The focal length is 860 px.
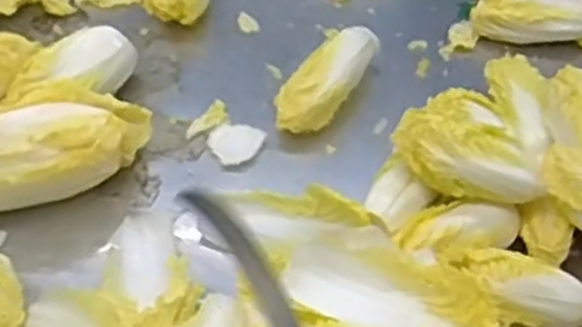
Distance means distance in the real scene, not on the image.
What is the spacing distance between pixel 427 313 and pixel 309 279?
8.6cm

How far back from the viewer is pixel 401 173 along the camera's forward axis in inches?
27.09

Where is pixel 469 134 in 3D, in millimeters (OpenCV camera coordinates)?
(137, -23, 647)

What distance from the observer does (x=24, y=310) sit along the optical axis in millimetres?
650

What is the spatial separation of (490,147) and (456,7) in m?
0.304

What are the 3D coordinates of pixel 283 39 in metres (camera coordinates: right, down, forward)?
(-0.007, -0.126, 0.868)

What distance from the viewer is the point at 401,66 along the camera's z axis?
2.788ft

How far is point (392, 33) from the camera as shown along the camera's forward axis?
34.46 inches

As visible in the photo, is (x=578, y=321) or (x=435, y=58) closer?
(x=578, y=321)

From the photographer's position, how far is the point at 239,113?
794 millimetres

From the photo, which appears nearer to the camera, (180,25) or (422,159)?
(422,159)

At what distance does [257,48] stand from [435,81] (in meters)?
0.180

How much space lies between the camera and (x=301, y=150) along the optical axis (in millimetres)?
773

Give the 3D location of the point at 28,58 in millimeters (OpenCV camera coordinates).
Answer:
(-224, -92, 778)

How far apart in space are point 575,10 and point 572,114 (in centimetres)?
20.1

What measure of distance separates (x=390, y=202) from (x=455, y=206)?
5.2cm

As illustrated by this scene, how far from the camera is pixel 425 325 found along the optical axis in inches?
22.44

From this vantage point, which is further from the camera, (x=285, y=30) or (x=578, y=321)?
(x=285, y=30)

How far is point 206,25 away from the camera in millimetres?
879

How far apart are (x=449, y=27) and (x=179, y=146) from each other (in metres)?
0.313

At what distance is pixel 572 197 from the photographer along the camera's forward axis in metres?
0.631
